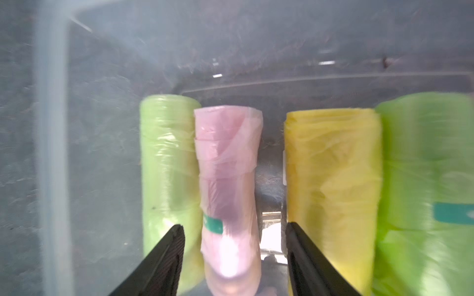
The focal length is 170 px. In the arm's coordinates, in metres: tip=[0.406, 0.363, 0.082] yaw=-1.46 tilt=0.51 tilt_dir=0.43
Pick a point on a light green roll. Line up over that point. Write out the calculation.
Light green roll: pixel (167, 154)
Spot straight below the gripper: (239, 223)
Gap right in the image ≈ -0.054 m
Gap up in the image ≈ 0.044 m
Image right, in the arm's axes = (cos(yaw), sin(yaw)) = (cos(-1.46), sin(-1.46)) = (0.111, -0.994)
Image up, in the arm's axes = (-sin(yaw), cos(yaw)) = (0.994, 0.111)
Move = gap right * image right + gap up * image up = -0.054 * (0.111, -0.994) + 0.044 * (0.994, 0.111) = (0.038, 0.059) m
Target = tip + move = (0.406, 0.363) + (0.038, 0.059) = (0.444, 0.422) m
Length of the move = sqrt(0.038^2 + 0.059^2) = 0.070 m
Lined up before the move (within 0.02 m)? 0.070 >= 0.02, so no
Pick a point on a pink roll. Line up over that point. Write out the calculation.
Pink roll: pixel (227, 166)
Spot straight below the gripper: (239, 223)
Gap right in the image ≈ -0.007 m
Gap up in the image ≈ 0.037 m
Image right, in the arm's axes = (cos(yaw), sin(yaw)) = (cos(-1.46), sin(-1.46)) = (0.111, -0.994)
Image up, in the arm's axes = (-sin(yaw), cos(yaw)) = (0.994, 0.111)
Move = gap right * image right + gap up * image up = -0.007 * (0.111, -0.994) + 0.037 * (0.994, 0.111) = (0.036, 0.011) m
Target = tip + move = (0.406, 0.363) + (0.036, 0.011) = (0.442, 0.374) m
Length of the move = sqrt(0.036^2 + 0.011^2) = 0.038 m
Lined up before the move (within 0.02 m)? 0.038 >= 0.02, so no
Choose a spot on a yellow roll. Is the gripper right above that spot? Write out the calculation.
Yellow roll: pixel (331, 166)
Spot straight below the gripper: (239, 223)
Gap right in the image ≈ 0.057 m
Gap up in the image ≈ 0.039 m
Image right, in the arm's axes = (cos(yaw), sin(yaw)) = (cos(-1.46), sin(-1.46)) = (0.111, -0.994)
Image up, in the arm's axes = (-sin(yaw), cos(yaw)) = (0.994, 0.111)
Move = gap right * image right + gap up * image up = 0.057 * (0.111, -0.994) + 0.039 * (0.994, 0.111) = (0.045, -0.052) m
Target = tip + move = (0.406, 0.363) + (0.045, -0.052) = (0.451, 0.311) m
Length of the move = sqrt(0.045^2 + (-0.052)^2) = 0.069 m
Lined up (within 0.02 m)? 0.069 >= 0.02, so no
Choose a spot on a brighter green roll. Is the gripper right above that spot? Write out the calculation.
Brighter green roll: pixel (423, 179)
Spot straight below the gripper: (239, 223)
Gap right in the image ≈ 0.107 m
Gap up in the image ≈ 0.032 m
Image right, in the arm's axes = (cos(yaw), sin(yaw)) = (cos(-1.46), sin(-1.46)) = (0.111, -0.994)
Image up, in the arm's axes = (-sin(yaw), cos(yaw)) = (0.994, 0.111)
Move = gap right * image right + gap up * image up = 0.107 * (0.111, -0.994) + 0.032 * (0.994, 0.111) = (0.044, -0.103) m
Target = tip + move = (0.406, 0.363) + (0.044, -0.103) = (0.450, 0.260) m
Length of the move = sqrt(0.044^2 + (-0.103)^2) = 0.112 m
Lined up (within 0.02 m)? 0.112 >= 0.02, so no
